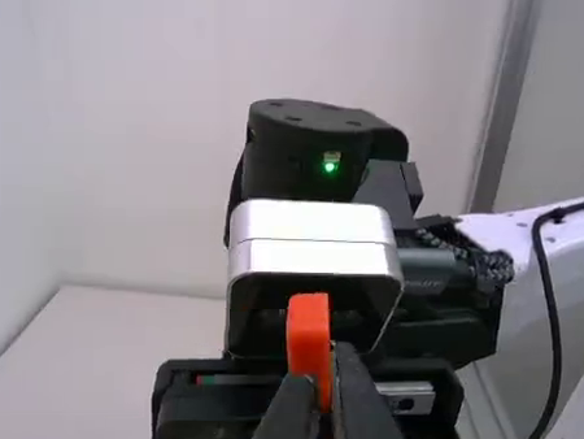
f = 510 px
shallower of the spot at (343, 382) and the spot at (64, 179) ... The spot at (343, 382)
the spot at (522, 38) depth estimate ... 76.8 cm
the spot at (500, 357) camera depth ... 88.1 cm
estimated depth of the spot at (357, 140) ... 20.7 cm
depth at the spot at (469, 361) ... 25.5 cm
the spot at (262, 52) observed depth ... 84.2 cm
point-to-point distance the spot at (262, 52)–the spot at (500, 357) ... 66.9 cm
